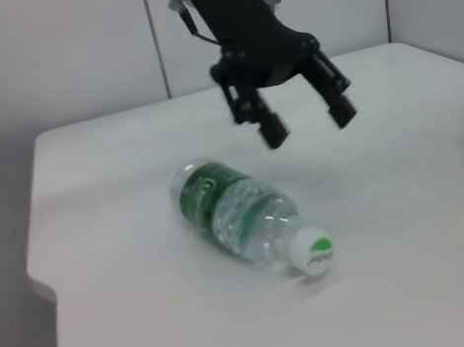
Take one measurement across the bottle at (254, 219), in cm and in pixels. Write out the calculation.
Real span ≈ 6.3 cm
Edge pixels: (231, 254), (275, 189)
Span in the image = sqrt((275 - 231)^2 + (254 - 189)^2) = 78 px
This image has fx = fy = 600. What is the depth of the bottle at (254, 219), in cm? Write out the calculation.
Distance from the camera = focal length * real span / span in the image = 600 * 6.3 / 78 = 48.5 cm
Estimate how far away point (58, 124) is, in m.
0.886
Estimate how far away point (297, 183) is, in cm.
60.5
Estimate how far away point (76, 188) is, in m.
0.673
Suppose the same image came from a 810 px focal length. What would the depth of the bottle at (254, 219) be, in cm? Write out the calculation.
Distance from the camera = focal length * real span / span in the image = 810 * 6.3 / 78 = 65.4 cm
